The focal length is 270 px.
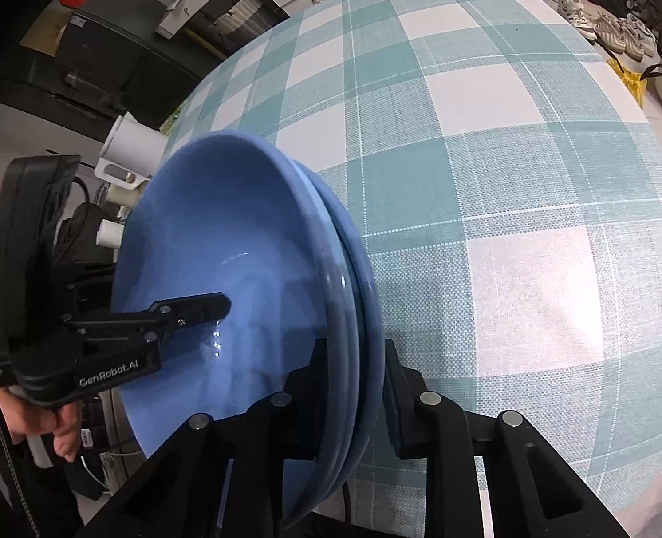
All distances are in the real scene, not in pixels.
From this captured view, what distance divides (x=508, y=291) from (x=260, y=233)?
142 mm

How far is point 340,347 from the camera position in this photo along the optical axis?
6.5 cm

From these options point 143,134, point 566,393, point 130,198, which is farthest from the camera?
point 130,198

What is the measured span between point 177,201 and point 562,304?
21.8 centimetres

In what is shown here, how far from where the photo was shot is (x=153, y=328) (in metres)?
0.105

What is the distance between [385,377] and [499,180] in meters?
0.130

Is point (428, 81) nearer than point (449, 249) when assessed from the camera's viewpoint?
No

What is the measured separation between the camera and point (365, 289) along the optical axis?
0.084 m

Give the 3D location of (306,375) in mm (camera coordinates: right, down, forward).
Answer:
(-9, 37, 90)

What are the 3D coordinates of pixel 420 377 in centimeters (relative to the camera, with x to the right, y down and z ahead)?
(3.0, 3.7, 8.4)

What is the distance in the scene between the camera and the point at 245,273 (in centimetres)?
16.7

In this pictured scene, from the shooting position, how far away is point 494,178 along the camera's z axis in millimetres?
136

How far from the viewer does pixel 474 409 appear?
11.7 centimetres

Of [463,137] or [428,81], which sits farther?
[428,81]

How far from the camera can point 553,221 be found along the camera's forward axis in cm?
11.3

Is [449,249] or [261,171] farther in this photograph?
[449,249]

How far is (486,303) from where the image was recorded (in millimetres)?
127

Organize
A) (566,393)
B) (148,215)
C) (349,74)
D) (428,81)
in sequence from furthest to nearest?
1. (349,74)
2. (428,81)
3. (148,215)
4. (566,393)

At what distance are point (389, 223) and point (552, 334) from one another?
117 mm

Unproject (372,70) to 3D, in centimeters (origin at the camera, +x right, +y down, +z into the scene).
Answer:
(3.5, -18.7, 20.5)

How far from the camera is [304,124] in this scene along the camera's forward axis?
231 mm

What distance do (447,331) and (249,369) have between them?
0.398ft
